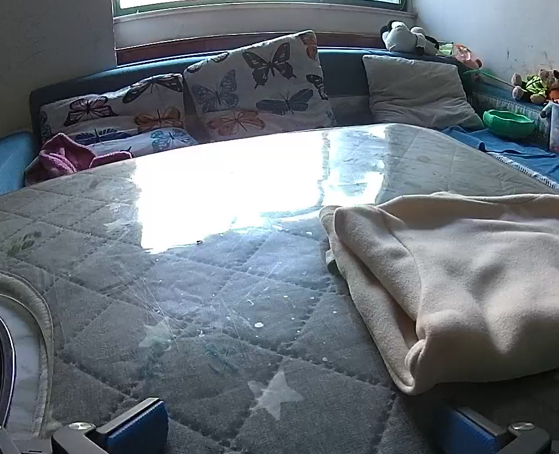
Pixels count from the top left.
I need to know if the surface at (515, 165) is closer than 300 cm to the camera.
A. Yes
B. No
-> A
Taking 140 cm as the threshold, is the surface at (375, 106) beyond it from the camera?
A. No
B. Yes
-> B
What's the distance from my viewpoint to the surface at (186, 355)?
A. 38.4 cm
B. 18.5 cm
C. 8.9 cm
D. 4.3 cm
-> B
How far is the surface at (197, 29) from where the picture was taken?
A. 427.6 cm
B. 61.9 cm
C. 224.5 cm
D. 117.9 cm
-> C
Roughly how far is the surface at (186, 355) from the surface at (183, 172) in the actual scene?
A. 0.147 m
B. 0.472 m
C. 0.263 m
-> C
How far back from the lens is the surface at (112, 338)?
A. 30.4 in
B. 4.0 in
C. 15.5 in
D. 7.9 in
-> D
